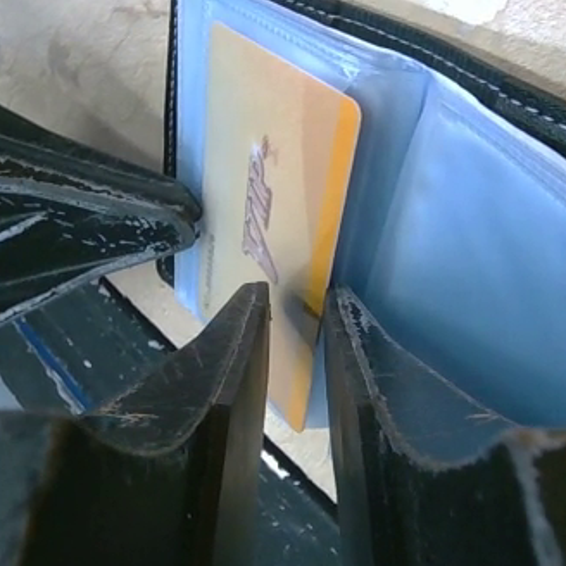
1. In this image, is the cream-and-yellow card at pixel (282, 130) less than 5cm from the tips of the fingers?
yes
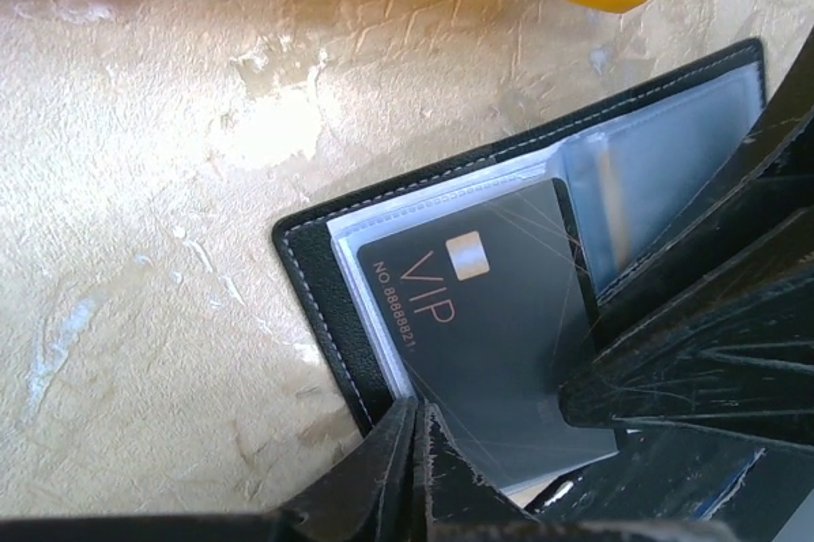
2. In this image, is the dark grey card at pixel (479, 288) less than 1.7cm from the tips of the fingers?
no
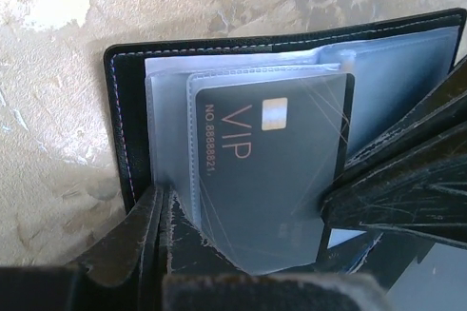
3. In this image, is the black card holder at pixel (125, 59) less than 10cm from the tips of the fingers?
yes
